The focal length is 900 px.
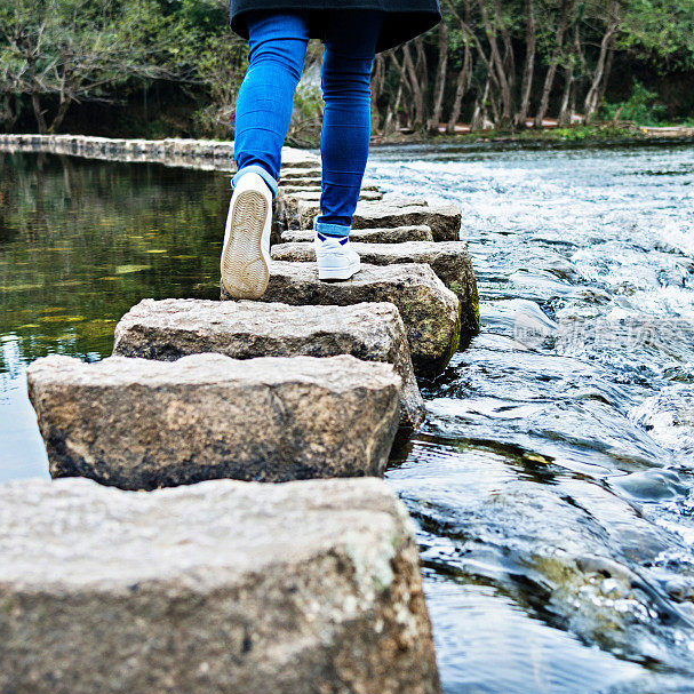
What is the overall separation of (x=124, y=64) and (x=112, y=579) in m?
24.6

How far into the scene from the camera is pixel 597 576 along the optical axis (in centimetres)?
126

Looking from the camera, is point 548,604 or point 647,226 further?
point 647,226

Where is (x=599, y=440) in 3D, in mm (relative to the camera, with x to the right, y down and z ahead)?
(506, 188, 1832)

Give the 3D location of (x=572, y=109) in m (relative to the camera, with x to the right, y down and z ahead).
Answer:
(7.49, -7.93, 30.16)

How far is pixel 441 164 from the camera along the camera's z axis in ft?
39.4

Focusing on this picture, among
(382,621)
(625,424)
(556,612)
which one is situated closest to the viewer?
(382,621)

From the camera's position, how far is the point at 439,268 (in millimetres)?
2743

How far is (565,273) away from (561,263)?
0.22 metres

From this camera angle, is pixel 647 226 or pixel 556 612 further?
pixel 647 226

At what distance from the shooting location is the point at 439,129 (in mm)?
25606

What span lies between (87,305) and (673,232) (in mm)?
3489

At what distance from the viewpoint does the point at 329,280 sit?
2283mm

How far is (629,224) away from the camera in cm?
543

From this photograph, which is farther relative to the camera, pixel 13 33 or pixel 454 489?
pixel 13 33

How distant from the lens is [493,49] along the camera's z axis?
22937 mm

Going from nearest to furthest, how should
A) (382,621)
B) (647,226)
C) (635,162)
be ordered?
1. (382,621)
2. (647,226)
3. (635,162)

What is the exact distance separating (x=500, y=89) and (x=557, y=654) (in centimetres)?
2582

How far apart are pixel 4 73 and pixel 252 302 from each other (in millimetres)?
24996

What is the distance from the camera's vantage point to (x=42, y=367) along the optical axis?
1.44m

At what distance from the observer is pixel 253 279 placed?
204cm

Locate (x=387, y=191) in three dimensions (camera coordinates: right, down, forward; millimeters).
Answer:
(332, -1296, 7491)

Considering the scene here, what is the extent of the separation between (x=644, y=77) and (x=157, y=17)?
51.8ft
